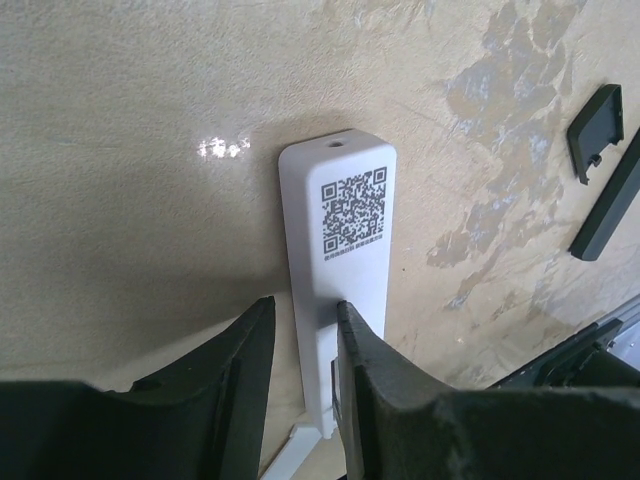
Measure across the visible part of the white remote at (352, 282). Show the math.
Real size ≈ 3.8 cm
Endpoints: (292, 288), (387, 279)
Size in the image = √((387 - 292)² + (288 - 279)²) = 95 px
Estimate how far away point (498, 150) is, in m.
0.194
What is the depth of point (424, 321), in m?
0.237
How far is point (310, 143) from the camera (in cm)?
12.4
